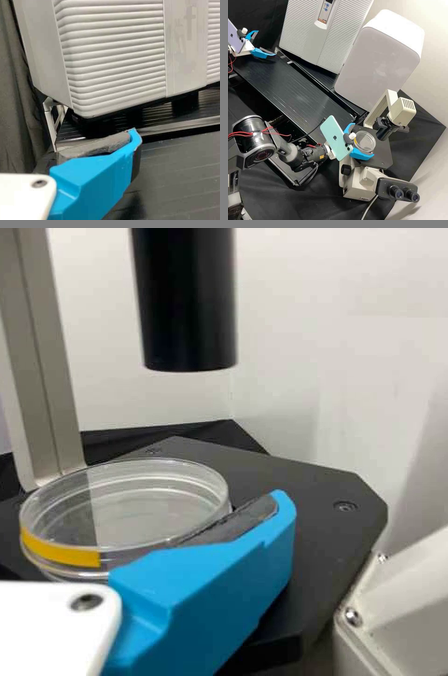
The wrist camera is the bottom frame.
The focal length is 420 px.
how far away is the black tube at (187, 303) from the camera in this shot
around 18.5 centimeters
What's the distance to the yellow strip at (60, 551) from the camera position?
around 16.6 centimeters
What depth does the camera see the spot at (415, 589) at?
around 15.0 centimeters
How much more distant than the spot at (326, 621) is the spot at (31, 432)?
around 14.5 centimeters
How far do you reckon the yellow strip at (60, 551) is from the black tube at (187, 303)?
around 11.5 centimeters
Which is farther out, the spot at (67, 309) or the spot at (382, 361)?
the spot at (67, 309)
